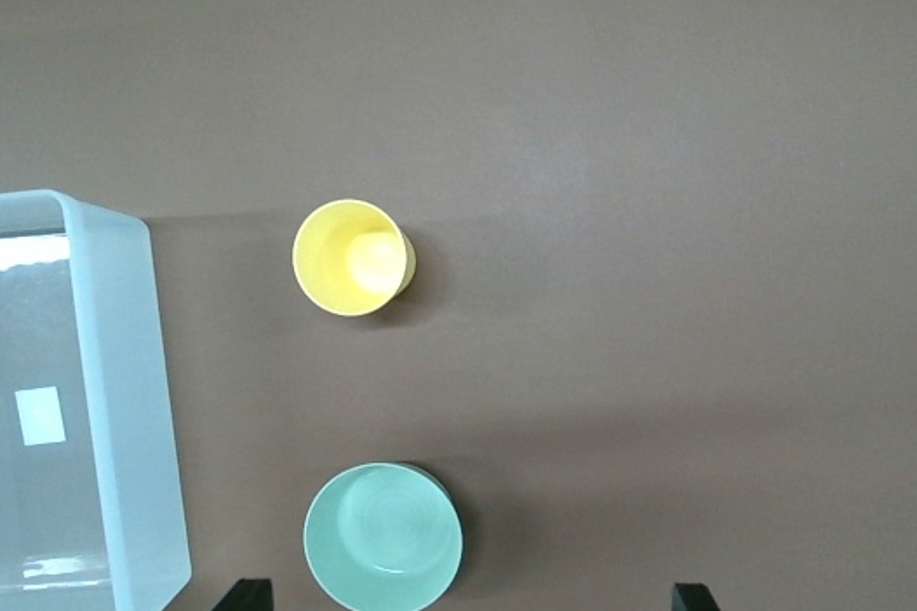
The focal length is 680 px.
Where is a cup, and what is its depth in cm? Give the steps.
Location: (352, 256)
Edges: (310, 298), (390, 218)
Apparent span = sqrt((390 - 310)**2 + (298 - 218)**2) = 113 px
Real span ~ 8.6 cm
Depth = focal length * real span / apparent span = 680 * 8.6 / 113 = 51.8 cm
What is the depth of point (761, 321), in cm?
52.2
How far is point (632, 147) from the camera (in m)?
0.514
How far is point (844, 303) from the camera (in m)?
0.518
